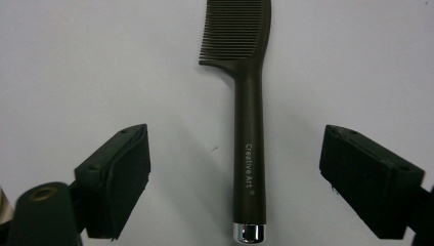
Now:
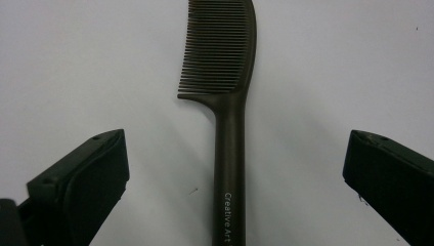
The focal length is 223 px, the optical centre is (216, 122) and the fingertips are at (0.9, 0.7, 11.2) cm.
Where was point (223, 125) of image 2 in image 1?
[242, 85]
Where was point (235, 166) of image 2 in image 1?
[255, 120]
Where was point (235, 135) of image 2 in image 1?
[254, 94]
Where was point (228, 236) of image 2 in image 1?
[250, 182]
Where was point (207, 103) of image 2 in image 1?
[226, 68]
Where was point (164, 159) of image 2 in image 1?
[186, 120]
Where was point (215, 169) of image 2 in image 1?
[235, 125]
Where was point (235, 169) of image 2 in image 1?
[255, 123]
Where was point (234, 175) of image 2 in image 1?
[254, 128]
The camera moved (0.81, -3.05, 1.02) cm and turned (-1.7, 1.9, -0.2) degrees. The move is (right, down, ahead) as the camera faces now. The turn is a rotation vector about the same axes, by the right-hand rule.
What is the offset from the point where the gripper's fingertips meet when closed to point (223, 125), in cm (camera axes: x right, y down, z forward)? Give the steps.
Same point in image 1: (242, 85)
Lens distortion: small
With the camera's turn undone = (242, 85) rotated by (1.7, -1.9, 0.2) degrees = (235, 78)
Parallax in y = 78 - 125 = -47 px
Pixels from centre = 78 - 122 = -44 px
Depth = (focal length × move down - pixels from centre × move ahead) / parallax = (223 × (-3.05) - (-44) × 1.02) / (-47) = (-680.15 - (-44.88)) / (-47) = -635.27 / (-47) = 13.5 cm
Right of the camera = (x - centre x) × depth / focal length = (223 - 216) × 13.5 / 223 = 0.4 cm
Down from the camera = (y - centre y) × depth / focal length = (125 - 122) × 13.5 / 223 = 0.2 cm
From the fingertips = (right, down, depth) - fingertips = (0.4, 0.2, 13.5) - (0.9, 0.7, 11.2) = (-0.5, -0.5, 2.3) cm
Between the fingers? no
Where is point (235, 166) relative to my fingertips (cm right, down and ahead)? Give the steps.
Same point in image 1: (255, 120)
Lens distortion: small
With the camera's turn undone = (255, 120) rotated by (1.7, -1.9, 0.2) degrees = (247, 114)
Parallax in y = 114 - 166 = -52 px
Pixels from centre = 114 - 122 = -8 px
Depth = (focal length × move down - pixels from centre × move ahead) / parallax = (223 × (-3.05) - (-8) × 1.02) / (-52) = (-680.15 - (-8.16)) / (-52) = -671.99 / (-52) = 12.9 cm
Right of the camera = (x - centre x) × depth / focal length = (235 - 216) × 12.9 / 223 = 1.1 cm
Down from the camera = (y - centre y) × depth / focal length = (166 - 122) × 12.9 / 223 = 2.5 cm
From the fingertips = (right, down, depth) - fingertips = (1.1, 2.5, 12.9) - (0.9, 0.7, 11.2) = (0.2, 1.8, 1.7) cm
Between the fingers? no
